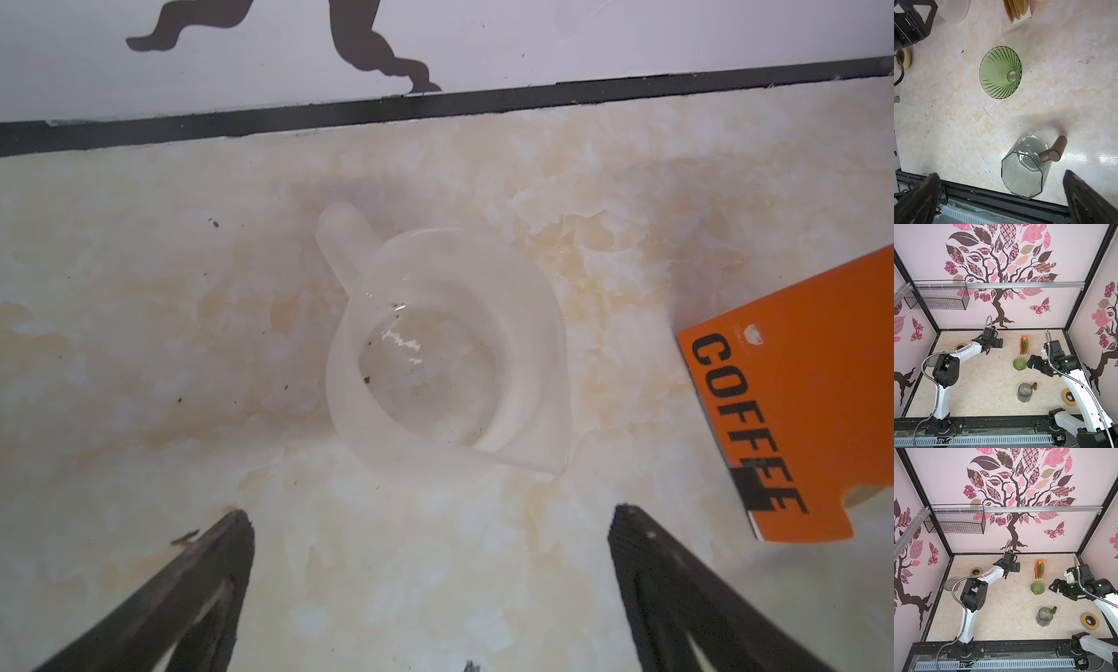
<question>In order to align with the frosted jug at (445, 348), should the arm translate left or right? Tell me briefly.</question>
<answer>Right, no doubt.</answer>
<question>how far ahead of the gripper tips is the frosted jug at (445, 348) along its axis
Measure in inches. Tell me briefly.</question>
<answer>Looks like 4.8 inches.</answer>
